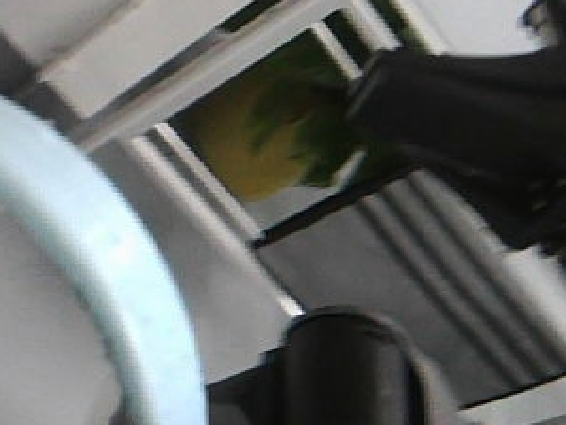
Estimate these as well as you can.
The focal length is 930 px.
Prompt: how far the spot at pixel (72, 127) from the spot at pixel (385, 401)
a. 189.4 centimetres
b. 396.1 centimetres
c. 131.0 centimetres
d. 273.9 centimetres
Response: c

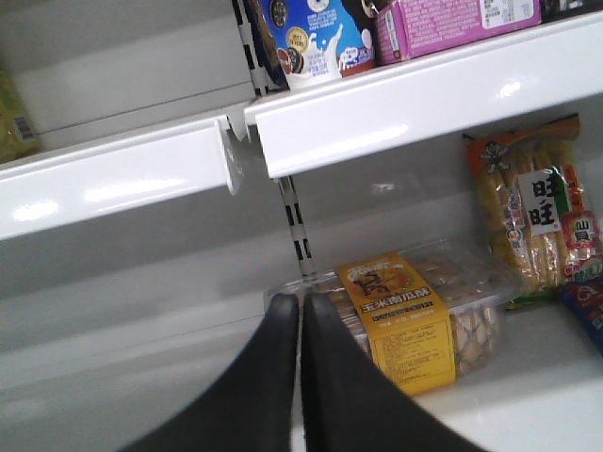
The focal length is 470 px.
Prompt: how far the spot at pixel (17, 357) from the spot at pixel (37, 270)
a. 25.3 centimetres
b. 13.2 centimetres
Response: b

